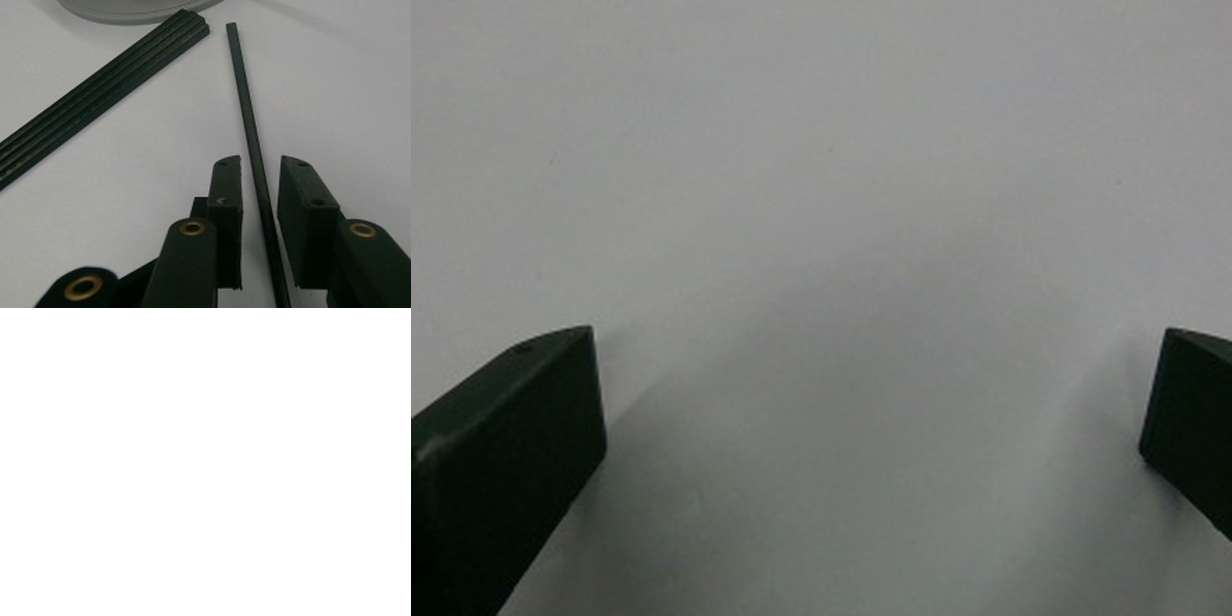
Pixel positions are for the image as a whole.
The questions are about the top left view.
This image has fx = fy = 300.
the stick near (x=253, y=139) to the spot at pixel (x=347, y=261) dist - 8 centimetres
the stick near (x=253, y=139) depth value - 14 centimetres
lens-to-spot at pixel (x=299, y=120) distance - 14 centimetres
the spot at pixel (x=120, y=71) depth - 17 centimetres
